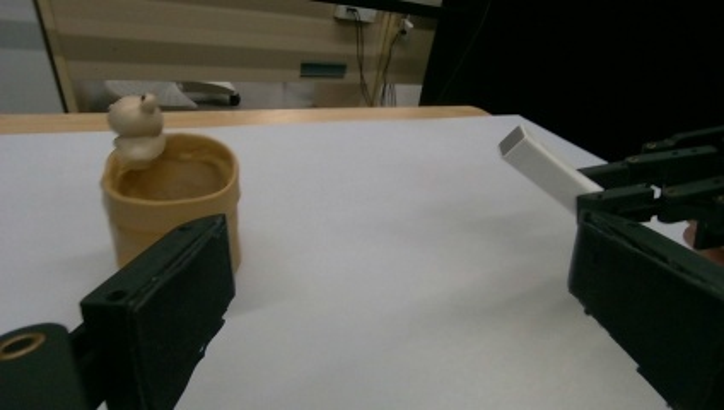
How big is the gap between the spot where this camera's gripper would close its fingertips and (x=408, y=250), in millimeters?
192

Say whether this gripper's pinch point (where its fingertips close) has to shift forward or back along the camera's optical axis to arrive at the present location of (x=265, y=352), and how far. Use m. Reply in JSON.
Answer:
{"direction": "forward", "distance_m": 0.091}

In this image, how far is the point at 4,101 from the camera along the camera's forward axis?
3.516ft

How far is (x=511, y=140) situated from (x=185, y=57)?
137.0 cm

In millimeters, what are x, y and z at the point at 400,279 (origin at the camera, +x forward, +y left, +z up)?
(272, -28, -54)

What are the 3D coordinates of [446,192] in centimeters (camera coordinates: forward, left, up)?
(39.4, -8.9, 1.4)

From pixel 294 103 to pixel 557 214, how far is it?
1.970 meters

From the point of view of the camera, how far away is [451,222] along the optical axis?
1.136 feet

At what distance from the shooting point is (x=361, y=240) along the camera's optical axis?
301 mm

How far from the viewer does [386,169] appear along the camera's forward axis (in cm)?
41.1

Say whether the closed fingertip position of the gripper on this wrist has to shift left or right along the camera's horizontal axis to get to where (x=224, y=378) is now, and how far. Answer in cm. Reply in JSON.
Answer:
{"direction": "left", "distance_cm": 8.0}

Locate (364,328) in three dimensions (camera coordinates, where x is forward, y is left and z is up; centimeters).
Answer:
(22.9, -0.1, -7.6)

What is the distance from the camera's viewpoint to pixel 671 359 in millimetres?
66

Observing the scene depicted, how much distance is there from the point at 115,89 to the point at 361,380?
188.8 centimetres

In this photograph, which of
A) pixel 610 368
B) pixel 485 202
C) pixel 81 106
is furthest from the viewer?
pixel 81 106

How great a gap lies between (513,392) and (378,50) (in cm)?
162.8

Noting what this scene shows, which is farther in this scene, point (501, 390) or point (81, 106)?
point (81, 106)

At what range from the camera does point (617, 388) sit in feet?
0.740

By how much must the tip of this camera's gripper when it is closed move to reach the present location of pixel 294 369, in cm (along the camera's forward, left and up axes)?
(8.5, 4.6, -8.1)

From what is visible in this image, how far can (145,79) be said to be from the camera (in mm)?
1273

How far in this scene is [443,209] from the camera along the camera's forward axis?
36.2cm

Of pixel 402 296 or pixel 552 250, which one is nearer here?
pixel 402 296

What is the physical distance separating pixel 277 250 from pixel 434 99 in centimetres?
143.6

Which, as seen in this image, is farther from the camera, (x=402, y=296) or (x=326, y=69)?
(x=326, y=69)

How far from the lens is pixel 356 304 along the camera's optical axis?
244mm

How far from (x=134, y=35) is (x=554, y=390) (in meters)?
1.433

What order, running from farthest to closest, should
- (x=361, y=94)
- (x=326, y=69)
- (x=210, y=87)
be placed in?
1. (x=210, y=87)
2. (x=361, y=94)
3. (x=326, y=69)
